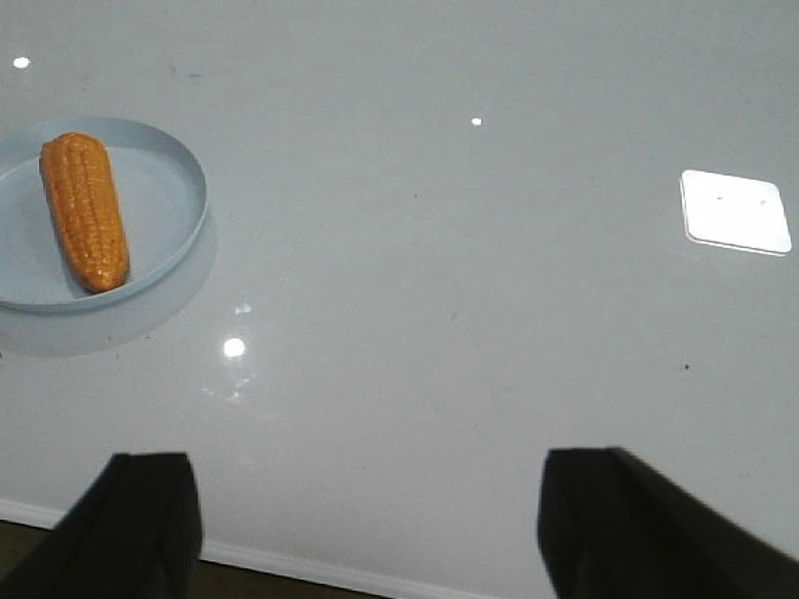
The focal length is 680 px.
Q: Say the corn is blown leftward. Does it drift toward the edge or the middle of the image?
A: The edge.
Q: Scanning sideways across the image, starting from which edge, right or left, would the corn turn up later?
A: Right.
